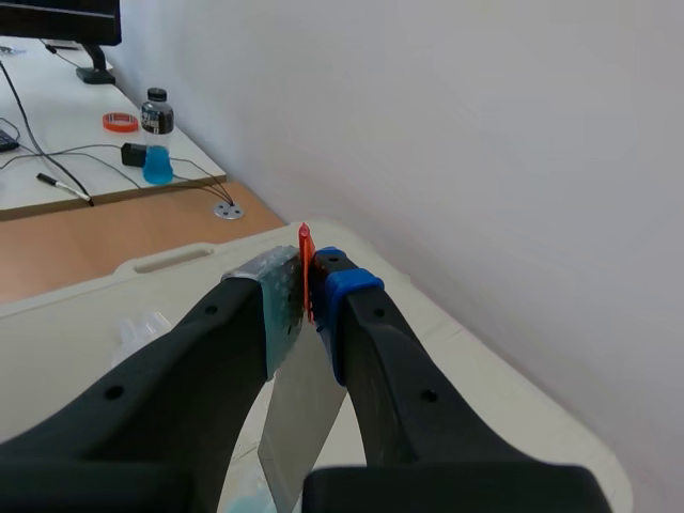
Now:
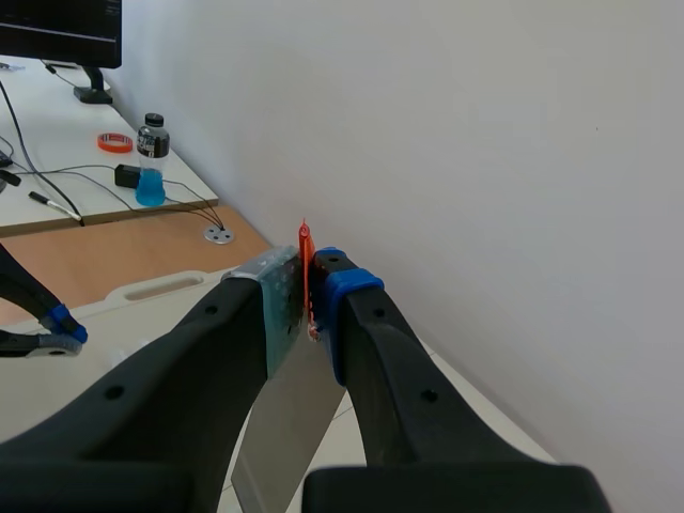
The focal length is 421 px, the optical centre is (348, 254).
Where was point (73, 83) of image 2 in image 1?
[75, 64]
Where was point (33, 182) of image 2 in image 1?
[41, 164]
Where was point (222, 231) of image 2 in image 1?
[232, 207]
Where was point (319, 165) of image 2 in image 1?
[326, 133]
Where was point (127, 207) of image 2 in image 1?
[136, 186]
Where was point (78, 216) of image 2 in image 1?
[87, 196]
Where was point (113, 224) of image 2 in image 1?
[122, 203]
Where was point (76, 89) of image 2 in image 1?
[79, 69]
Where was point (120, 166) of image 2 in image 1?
[126, 144]
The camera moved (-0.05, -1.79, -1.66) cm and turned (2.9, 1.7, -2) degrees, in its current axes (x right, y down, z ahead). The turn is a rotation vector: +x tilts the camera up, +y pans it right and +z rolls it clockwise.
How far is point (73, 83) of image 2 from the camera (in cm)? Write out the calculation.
Match in image 1: (75, 64)
Lens distortion: small
Without the rotation = (75, 64) rotated by (-2.9, -1.7, 2) degrees = (70, 76)
Parallax in y = 76 − 83 = -7 px, too small to triangulate
Estimated depth ≈ 145.6 cm
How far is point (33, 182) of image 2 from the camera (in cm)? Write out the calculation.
Match in image 1: (41, 164)
Lens distortion: small
Without the rotation = (41, 164) rotated by (-2.9, -1.7, 2) degrees = (28, 173)
Parallax in y = 173 − 182 = -9 px, too small to triangulate
Estimated depth ≈ 96.6 cm
